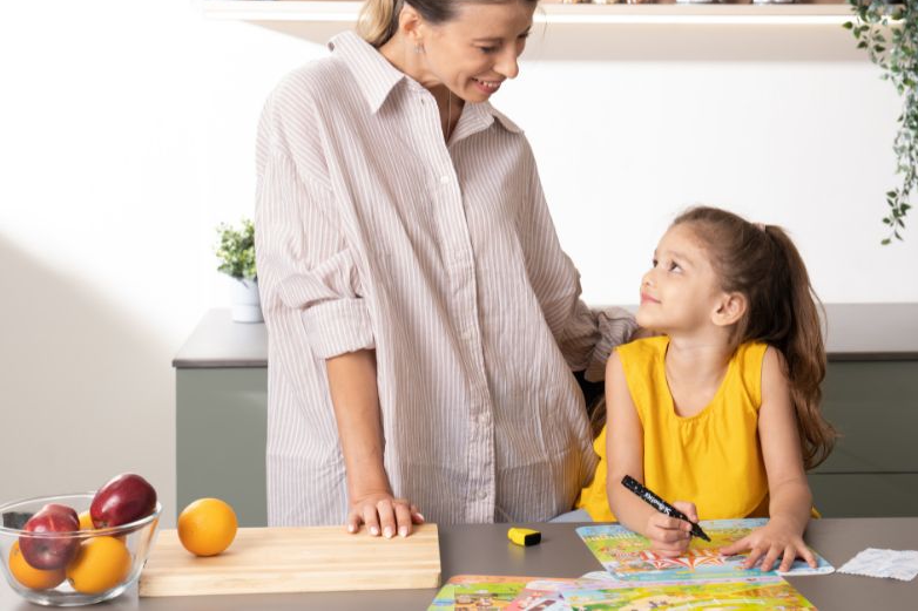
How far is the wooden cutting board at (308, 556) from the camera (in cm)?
141.8
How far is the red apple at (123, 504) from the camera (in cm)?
133.0
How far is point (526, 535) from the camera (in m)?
1.541
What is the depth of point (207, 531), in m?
1.432
